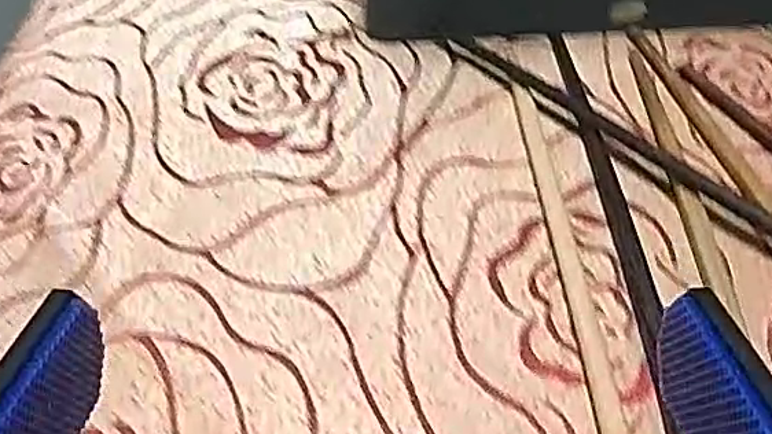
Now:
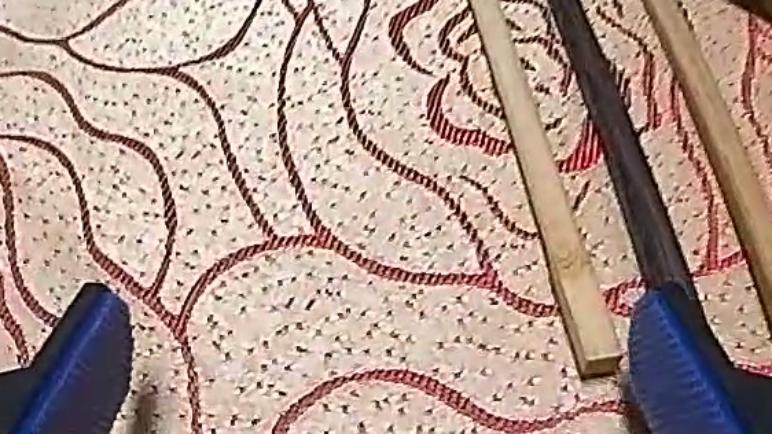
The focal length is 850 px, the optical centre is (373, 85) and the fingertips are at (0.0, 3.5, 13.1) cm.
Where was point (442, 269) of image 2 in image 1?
out of view
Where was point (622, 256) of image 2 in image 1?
out of view
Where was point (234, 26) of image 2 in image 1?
[357, 256]
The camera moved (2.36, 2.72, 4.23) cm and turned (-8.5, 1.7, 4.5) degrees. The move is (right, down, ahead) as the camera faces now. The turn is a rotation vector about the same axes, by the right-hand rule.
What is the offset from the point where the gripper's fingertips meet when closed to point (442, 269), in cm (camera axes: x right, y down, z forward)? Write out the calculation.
In image 1: out of view, so can't triangulate
Estimated depth ≈ 14.6 cm
Right of the camera = (x − centre x) × depth ÷ focal length = (442 − 373) × 14.6 ÷ 850 = 1.2 cm
Down from the camera = (y − centre y) × depth ÷ focal length = (269 − 85) × 14.6 ÷ 850 = 3.2 cm
From the fingertips = (right, down, depth) − fingertips = (1.2, 3.2, 14.6) − (0.0, 3.5, 13.1) = (1.2, -0.3, 1.5) cm
Is that point where the fingertips would close? no
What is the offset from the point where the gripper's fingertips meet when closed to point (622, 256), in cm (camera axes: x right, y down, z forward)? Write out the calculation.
In image 1: out of view, so can't triangulate
Estimated depth ≈ 14.5 cm
Right of the camera ≈ 4.5 cm
Down from the camera ≈ 3.1 cm
From the fingertips = (right, down, depth) − fingertips = (4.5, 3.1, 14.5) − (0.0, 3.5, 13.1) = (4.5, -0.4, 1.4) cm
Is that point where the fingertips would close? maybe
